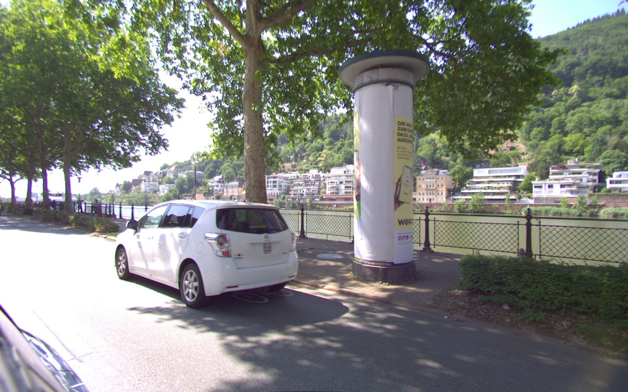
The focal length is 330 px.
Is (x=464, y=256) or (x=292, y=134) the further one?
(x=292, y=134)

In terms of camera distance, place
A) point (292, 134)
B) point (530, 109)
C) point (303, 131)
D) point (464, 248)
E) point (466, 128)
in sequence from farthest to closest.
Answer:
point (292, 134) → point (303, 131) → point (466, 128) → point (530, 109) → point (464, 248)

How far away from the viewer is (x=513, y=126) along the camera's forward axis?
34.2 feet

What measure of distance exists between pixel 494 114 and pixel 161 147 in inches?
1147

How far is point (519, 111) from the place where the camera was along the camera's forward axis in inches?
446

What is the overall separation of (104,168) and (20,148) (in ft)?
34.7

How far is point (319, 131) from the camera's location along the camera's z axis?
46.5ft

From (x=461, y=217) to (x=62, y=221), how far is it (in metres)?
23.9

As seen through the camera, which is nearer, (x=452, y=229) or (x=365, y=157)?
(x=365, y=157)

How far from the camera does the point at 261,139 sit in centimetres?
965

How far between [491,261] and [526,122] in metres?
5.85

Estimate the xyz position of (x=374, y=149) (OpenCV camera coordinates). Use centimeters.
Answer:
(127, -87, 635)

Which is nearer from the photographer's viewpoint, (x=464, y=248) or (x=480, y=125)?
(x=464, y=248)

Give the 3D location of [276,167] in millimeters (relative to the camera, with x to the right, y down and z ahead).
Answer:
(-1390, -1124, 13728)

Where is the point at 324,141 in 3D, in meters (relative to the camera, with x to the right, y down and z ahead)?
(0.69, -2.27, 14.29)

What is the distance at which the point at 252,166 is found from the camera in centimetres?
952

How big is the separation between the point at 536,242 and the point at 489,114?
4406mm

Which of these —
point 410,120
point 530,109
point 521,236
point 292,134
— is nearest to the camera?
point 410,120

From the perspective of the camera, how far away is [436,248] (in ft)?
30.5

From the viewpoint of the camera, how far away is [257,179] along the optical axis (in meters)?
9.50

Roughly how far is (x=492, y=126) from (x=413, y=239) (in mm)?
6860

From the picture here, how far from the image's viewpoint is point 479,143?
11.3 m

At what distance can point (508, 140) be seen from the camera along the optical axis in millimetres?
11420
